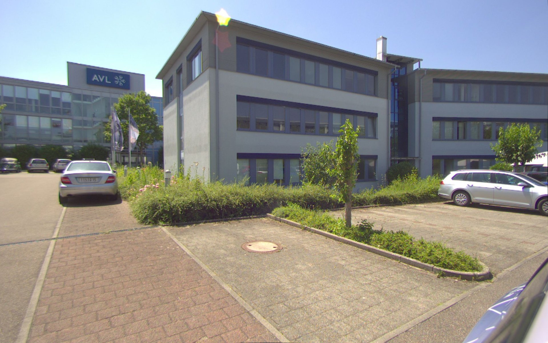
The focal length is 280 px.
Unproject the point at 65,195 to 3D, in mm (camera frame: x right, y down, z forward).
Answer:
(-6628, 831, 9153)

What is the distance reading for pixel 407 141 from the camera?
24970mm

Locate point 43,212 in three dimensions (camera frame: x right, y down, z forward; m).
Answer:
(-6.34, 1.19, 7.92)

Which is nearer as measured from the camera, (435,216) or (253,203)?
(253,203)

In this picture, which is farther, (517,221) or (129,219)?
(517,221)

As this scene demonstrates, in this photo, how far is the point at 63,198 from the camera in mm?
9619

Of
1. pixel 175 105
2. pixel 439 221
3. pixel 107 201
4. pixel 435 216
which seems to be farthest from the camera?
pixel 175 105

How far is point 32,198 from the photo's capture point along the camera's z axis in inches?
429

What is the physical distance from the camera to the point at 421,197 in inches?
494

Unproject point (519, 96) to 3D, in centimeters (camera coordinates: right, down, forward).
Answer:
(2235, -620, 2543)

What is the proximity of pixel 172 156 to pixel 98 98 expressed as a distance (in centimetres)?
2712

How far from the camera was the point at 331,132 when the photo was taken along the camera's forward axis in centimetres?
2006

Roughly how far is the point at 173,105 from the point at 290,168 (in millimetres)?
11447

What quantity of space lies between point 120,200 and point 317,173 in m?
7.71

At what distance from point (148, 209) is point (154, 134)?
33.5 metres

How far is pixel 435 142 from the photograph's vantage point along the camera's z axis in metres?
24.3

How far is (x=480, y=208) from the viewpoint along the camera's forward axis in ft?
34.7

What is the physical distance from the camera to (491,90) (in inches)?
985

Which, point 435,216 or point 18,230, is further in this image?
point 435,216

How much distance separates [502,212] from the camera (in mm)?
9782

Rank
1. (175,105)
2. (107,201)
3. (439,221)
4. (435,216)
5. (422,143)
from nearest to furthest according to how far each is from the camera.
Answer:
(439,221) → (435,216) → (107,201) → (175,105) → (422,143)

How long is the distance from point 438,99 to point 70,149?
45661mm

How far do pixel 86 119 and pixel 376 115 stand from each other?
40.0 metres
